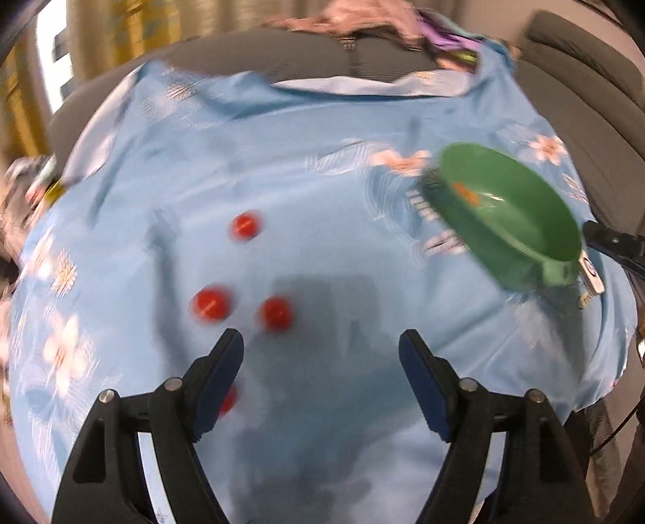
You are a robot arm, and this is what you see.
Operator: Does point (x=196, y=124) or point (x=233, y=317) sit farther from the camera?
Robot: point (x=196, y=124)
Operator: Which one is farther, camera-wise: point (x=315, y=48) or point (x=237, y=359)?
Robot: point (x=315, y=48)
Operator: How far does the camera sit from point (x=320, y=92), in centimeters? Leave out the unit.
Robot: 47.3
